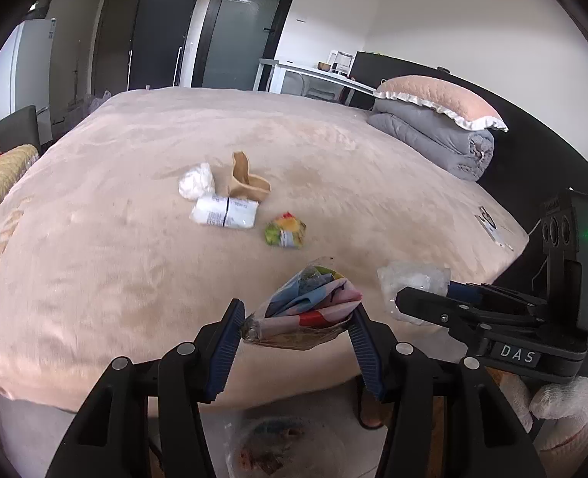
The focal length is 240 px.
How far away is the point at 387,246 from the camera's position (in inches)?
14.21

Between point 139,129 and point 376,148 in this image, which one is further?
point 376,148

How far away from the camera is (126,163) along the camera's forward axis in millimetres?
365

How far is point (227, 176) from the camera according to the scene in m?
0.401

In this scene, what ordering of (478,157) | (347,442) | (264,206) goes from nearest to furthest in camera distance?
1. (264,206)
2. (347,442)
3. (478,157)

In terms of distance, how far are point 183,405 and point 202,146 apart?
1.719ft

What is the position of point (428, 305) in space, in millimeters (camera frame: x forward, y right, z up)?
(126, 84, -41)

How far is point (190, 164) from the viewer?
0.406 metres

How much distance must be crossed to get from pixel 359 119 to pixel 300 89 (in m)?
1.003

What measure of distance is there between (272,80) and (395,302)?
5.423 ft

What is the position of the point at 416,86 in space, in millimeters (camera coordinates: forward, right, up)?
(907, 617, 784)

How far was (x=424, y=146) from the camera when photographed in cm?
97.0

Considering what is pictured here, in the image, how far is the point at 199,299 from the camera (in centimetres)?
21.5

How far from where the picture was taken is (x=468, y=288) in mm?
151

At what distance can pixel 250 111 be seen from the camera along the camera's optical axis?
2.464 feet

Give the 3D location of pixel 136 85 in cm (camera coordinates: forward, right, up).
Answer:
(135.0, -133.1, 130.1)

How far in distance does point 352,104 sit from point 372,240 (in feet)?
7.436

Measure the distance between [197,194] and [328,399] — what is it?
2.091 ft

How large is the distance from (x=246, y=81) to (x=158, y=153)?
6.199 feet

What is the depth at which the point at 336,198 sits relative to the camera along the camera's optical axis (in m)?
0.438

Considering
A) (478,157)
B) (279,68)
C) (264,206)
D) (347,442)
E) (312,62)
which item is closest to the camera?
(264,206)

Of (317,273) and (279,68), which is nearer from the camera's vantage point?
(317,273)

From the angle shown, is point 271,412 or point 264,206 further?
point 271,412
